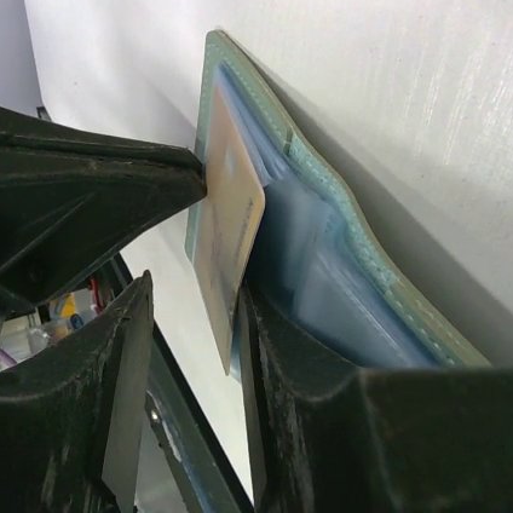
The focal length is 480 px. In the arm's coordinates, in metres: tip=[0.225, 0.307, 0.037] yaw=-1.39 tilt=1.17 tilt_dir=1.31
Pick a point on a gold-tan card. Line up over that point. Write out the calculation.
Gold-tan card: pixel (230, 211)
Spot straight below the gripper: (223, 280)
Gap right in the picture ≈ 0.000 m
Gap up in the picture ≈ 0.024 m
Picture right, in the arm's axes = (cos(yaw), sin(yaw)) = (cos(-1.39), sin(-1.39)) = (0.180, -0.984)
Picture up, in the arm's axes = (-sin(yaw), cos(yaw)) = (0.984, 0.180)
Move = gap right × picture right + gap up × picture up = 0.000 × (0.180, -0.984) + 0.024 × (0.984, 0.180) = (0.024, 0.004) m
Target = tip + move = (0.225, 0.307) + (0.024, 0.004) = (0.249, 0.311) m
Length of the move = √(0.024² + 0.004²) = 0.024 m
Lined up before moving (within 0.02 m)? 0.024 ≥ 0.02, so no
